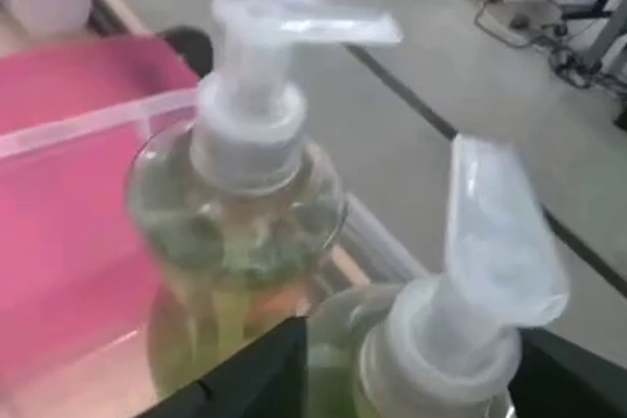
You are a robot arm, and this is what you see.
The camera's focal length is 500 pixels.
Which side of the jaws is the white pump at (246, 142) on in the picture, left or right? left
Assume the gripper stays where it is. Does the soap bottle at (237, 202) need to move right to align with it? yep
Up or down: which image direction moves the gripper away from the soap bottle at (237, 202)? down
